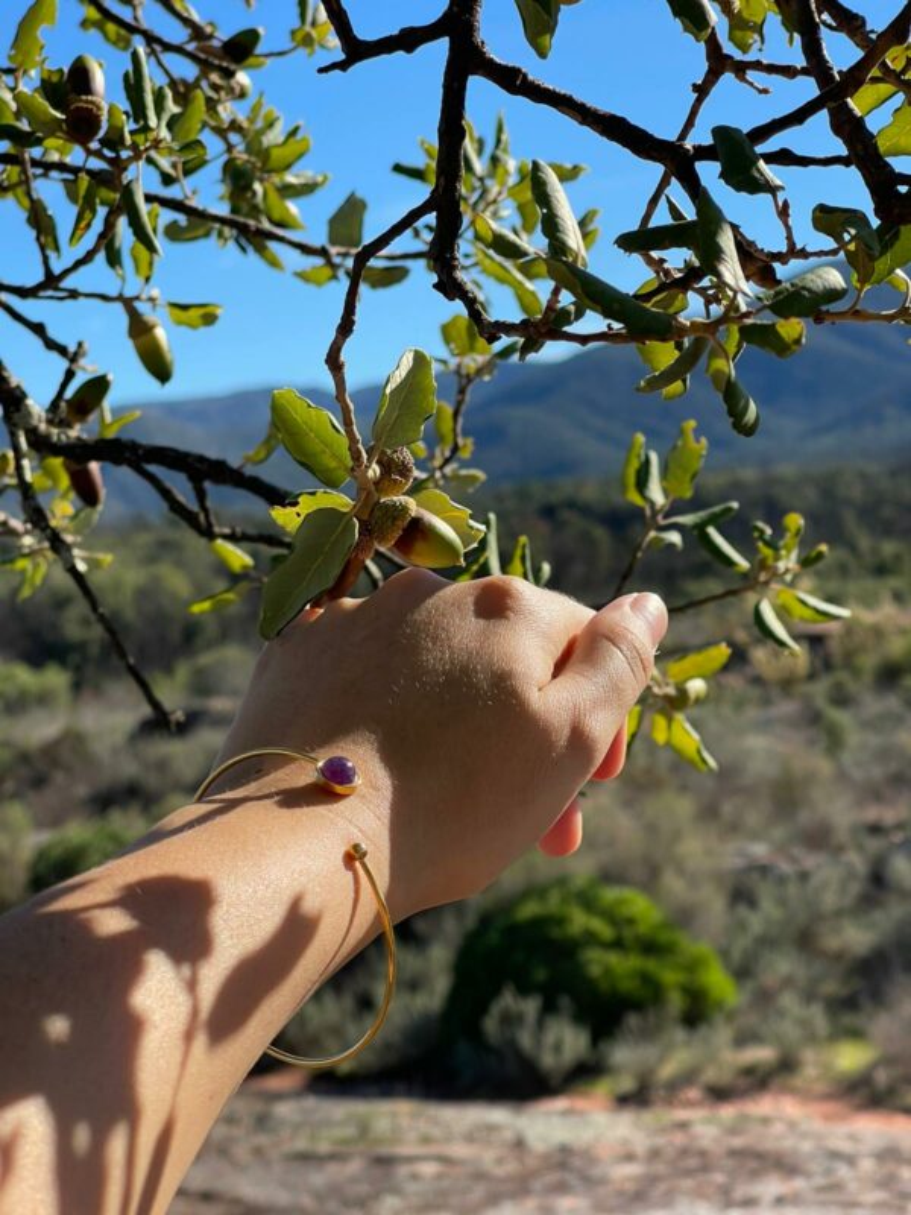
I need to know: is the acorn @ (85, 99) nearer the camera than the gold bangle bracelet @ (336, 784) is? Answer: no
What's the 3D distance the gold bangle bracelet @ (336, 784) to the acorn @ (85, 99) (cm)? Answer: 22.7 centimetres
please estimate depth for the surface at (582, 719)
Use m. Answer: 0.457 metres
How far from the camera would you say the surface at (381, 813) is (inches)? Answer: 17.4 inches
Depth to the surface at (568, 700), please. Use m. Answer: 0.455 metres
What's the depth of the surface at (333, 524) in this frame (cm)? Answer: 42.0 centimetres
